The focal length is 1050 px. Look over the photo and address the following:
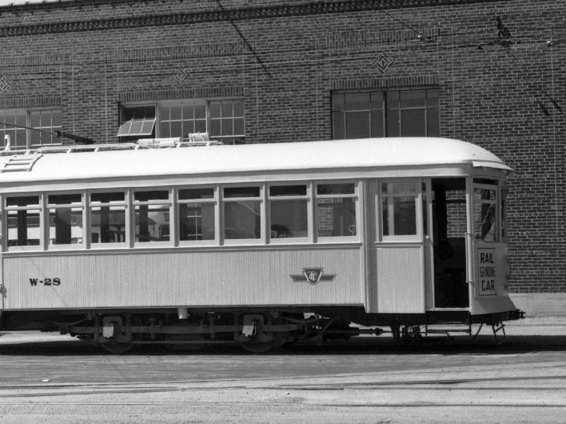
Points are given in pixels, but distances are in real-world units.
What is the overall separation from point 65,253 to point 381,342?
5290 mm

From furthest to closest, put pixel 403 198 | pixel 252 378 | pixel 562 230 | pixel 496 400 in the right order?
pixel 562 230 → pixel 403 198 → pixel 252 378 → pixel 496 400

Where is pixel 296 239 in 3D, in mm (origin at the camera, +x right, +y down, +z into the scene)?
(197, 410, 15441)

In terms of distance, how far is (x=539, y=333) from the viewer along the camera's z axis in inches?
725

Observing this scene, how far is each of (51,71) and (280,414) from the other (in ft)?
59.3

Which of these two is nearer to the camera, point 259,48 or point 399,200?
point 399,200

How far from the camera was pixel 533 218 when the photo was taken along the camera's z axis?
2220 cm

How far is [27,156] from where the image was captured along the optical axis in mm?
16979

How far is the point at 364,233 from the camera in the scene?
49.7ft

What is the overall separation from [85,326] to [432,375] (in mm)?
6349

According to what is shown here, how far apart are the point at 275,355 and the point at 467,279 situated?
3.01m

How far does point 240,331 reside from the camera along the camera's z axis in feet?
52.1

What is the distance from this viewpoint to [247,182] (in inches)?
615

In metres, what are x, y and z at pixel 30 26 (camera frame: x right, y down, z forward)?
(-6.25, -4.60, 26.03)

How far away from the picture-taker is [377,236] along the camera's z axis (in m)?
15.2

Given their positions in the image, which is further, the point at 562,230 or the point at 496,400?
the point at 562,230

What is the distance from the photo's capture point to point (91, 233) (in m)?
16.3

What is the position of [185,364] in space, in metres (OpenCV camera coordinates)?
(-1.34, 2.10, 14.45)

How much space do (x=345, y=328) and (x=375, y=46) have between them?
9452 millimetres

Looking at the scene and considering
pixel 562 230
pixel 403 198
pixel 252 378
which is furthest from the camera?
pixel 562 230

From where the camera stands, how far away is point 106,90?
25434mm

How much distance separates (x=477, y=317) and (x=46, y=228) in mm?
6752

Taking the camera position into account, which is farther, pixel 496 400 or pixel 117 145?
pixel 117 145
